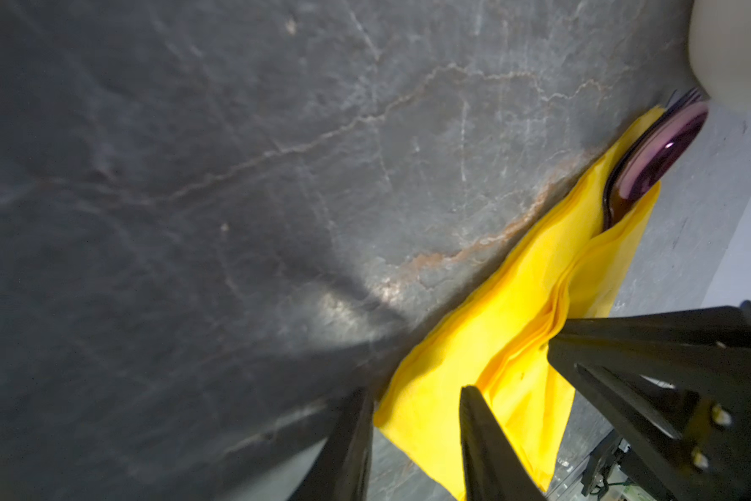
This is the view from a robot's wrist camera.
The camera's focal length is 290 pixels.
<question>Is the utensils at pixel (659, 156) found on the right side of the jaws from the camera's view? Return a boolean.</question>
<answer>True</answer>
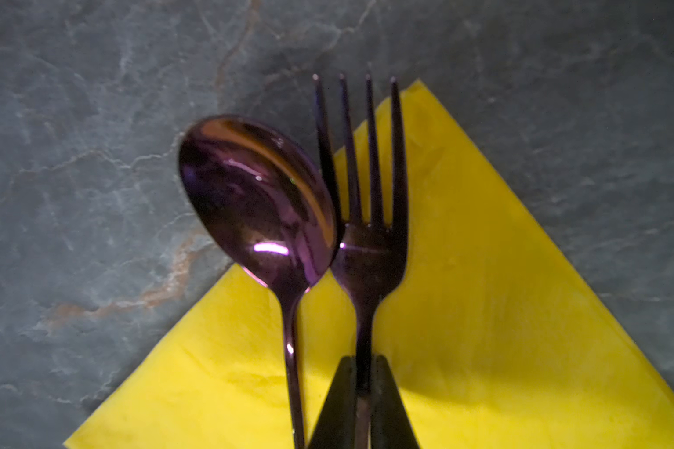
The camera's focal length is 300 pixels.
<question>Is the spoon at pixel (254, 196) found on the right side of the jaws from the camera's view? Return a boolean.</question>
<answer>False</answer>
